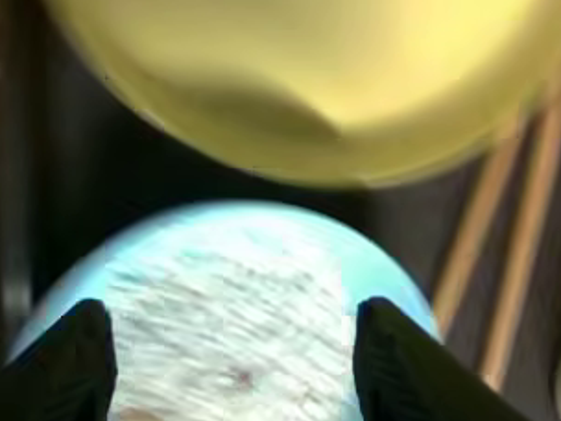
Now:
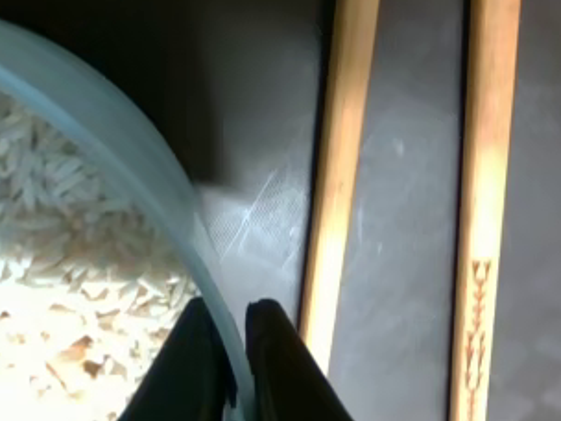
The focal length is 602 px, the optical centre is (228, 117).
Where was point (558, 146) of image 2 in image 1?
[520, 331]
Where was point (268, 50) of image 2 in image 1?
[406, 252]
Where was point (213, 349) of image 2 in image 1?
on the gripper
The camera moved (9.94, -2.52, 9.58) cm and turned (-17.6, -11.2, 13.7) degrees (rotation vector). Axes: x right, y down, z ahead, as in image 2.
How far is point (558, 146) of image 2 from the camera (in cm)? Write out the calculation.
In image 1: (520, 331)
Lens distortion: small
Corrected for the turn = (520, 331) rotated by (17.6, 11.2, -13.7) degrees = (690, 59)
Parallax in x = 690 - 558 = 132 px
Pixels from centre = 690 - 228 = 462 px
Depth = (focal length * move right - pixels from centre * move ahead) / parallax = (602 * 9.94 - 462 * 9.58) / 132 = (5983.88 - 4425.96) / 132 = 1557.92 / 132 = 11.8 cm
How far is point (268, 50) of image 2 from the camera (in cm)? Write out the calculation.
In image 1: (406, 252)
Lens distortion: small
Corrected for the turn = (406, 252) rotated by (17.6, 11.2, -13.7) degrees = (548, 5)
Parallax in x = 548 - 268 = 280 px
Pixels from centre = 548 - 228 = 320 px
Depth = (focal length * move right - pixels from centre * move ahead) / parallax = (602 * 9.94 - 320 * 9.58) / 280 = (5983.88 - 3065.6) / 280 = 2918.28 / 280 = 10.4 cm
